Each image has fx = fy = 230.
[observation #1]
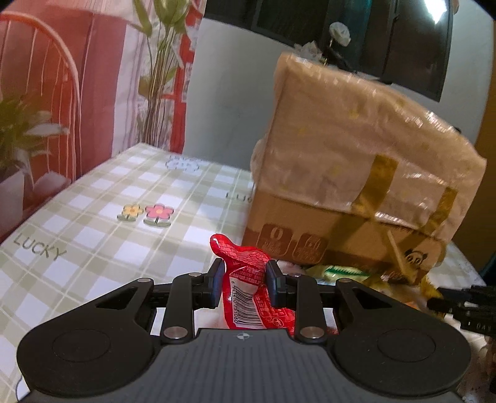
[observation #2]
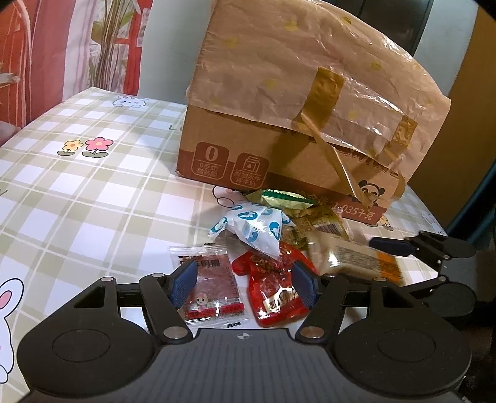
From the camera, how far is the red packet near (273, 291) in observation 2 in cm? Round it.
Roughly 17 centimetres.

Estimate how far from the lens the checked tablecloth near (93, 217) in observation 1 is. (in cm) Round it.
Depth: 27 centimetres.

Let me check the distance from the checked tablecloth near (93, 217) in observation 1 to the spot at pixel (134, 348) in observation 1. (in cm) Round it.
Straight line: 28 centimetres.

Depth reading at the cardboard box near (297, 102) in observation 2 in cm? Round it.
The camera is 20 centimetres from the cardboard box near (297, 102) in observation 2.

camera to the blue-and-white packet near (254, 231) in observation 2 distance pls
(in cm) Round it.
18 centimetres from the camera.

